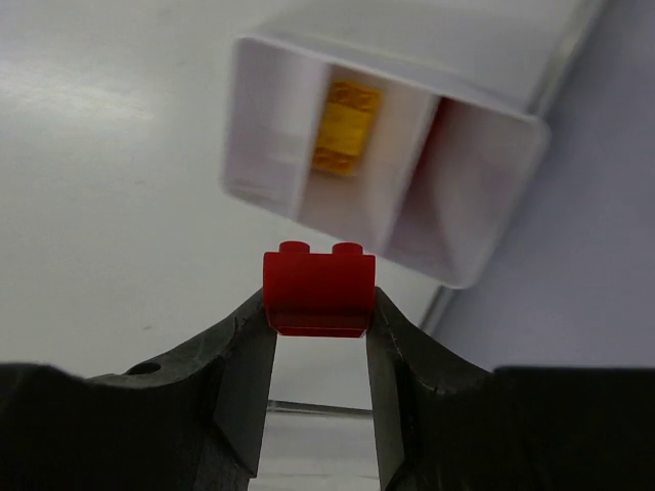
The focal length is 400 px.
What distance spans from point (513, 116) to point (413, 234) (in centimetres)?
9.0

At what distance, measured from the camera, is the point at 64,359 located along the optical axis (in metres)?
0.410

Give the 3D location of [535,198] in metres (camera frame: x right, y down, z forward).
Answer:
(0.171, -0.038, 0.342)

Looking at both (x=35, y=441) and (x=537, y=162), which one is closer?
(x=35, y=441)

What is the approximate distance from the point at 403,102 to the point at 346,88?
0.207ft

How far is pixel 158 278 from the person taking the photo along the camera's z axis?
14.39 inches

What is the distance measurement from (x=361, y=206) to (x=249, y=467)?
0.641ft

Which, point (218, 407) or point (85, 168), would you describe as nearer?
point (218, 407)

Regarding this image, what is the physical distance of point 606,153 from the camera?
0.914ft

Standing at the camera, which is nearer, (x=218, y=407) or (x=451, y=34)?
(x=218, y=407)

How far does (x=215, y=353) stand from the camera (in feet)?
0.272

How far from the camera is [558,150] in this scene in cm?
32.5

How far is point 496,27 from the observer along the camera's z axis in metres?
0.277

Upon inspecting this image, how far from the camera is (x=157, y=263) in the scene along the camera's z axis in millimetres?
356

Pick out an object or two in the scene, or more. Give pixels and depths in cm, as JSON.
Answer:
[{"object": "white three-compartment tray", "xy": [257, 153], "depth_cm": 30.6}, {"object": "yellow brick", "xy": [347, 127], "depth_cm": 28.2}, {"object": "red brick", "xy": [318, 292], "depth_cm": 11.2}]

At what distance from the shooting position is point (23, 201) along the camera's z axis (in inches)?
12.36

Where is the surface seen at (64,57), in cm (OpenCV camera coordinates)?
(-18.0, -12.3, 26.4)

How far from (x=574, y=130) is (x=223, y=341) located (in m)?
0.326
